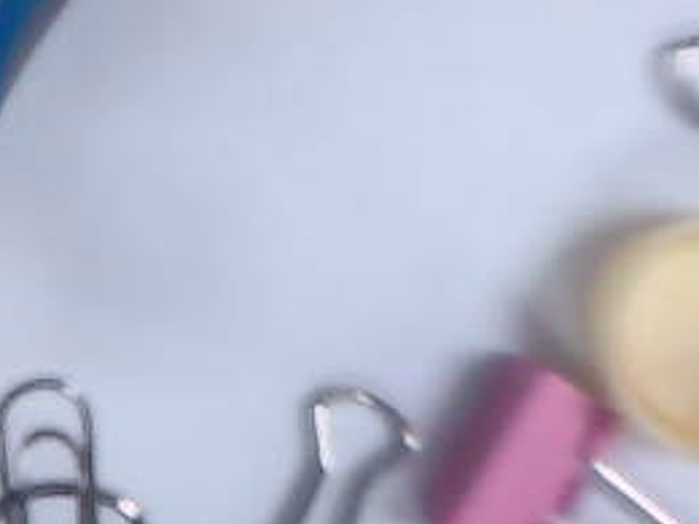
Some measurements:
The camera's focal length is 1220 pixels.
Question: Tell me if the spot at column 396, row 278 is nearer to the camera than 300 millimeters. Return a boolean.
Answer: True

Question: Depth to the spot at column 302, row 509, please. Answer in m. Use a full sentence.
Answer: The spot at column 302, row 509 sits 0.169 meters from the camera.

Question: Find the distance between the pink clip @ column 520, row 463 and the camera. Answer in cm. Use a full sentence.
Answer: Looking through the camera, the pink clip @ column 520, row 463 is about 16.2 centimeters away.

